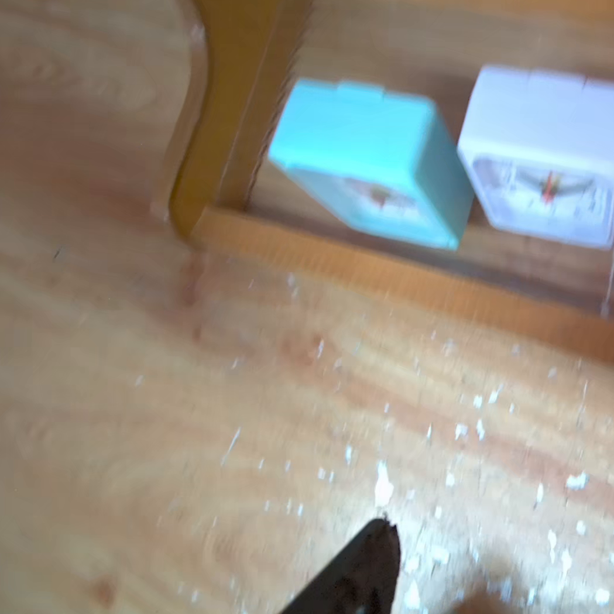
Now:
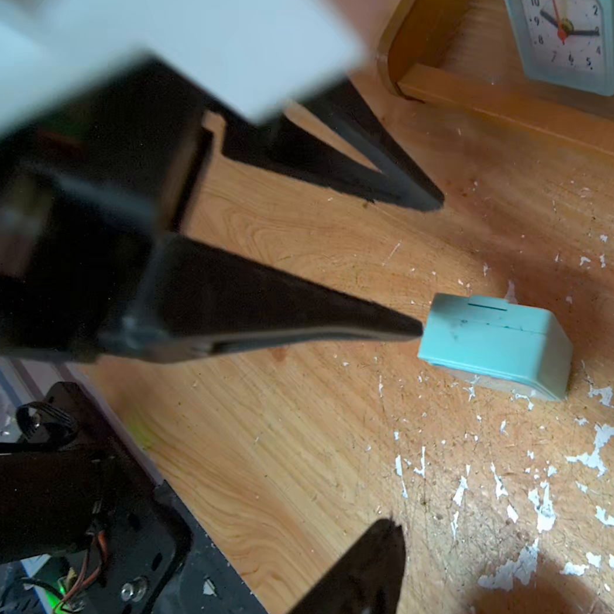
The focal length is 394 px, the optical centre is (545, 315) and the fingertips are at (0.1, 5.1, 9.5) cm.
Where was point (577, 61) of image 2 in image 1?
[403, 217]
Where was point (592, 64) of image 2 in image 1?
[422, 223]
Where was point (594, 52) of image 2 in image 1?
[420, 215]
